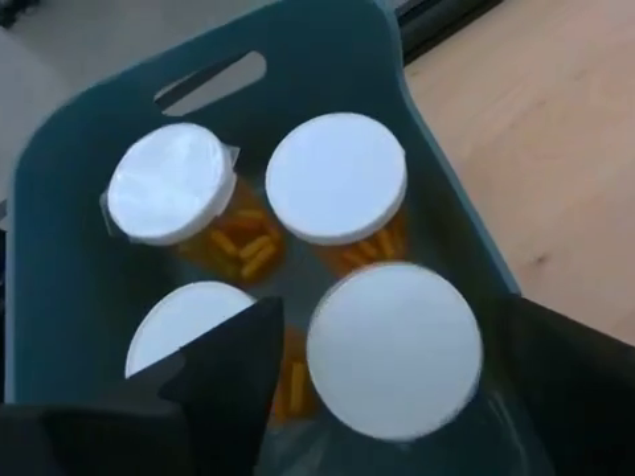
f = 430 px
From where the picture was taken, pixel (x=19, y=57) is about 184.1 cm away.
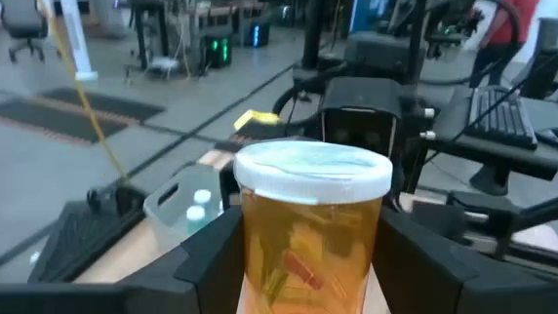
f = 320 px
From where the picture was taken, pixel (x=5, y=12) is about 378.3 cm away.
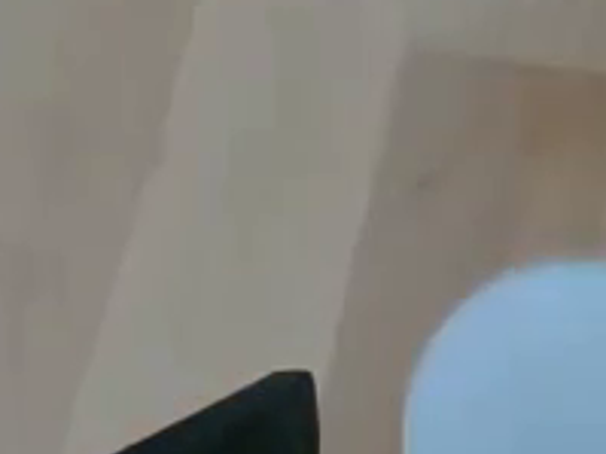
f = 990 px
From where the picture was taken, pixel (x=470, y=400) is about 12.0 cm away.
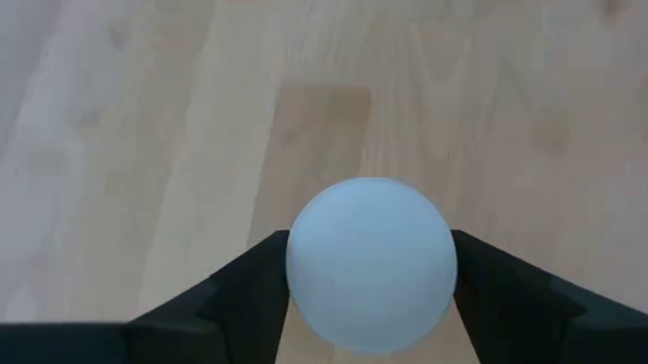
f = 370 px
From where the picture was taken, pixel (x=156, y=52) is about 20.2 cm away.
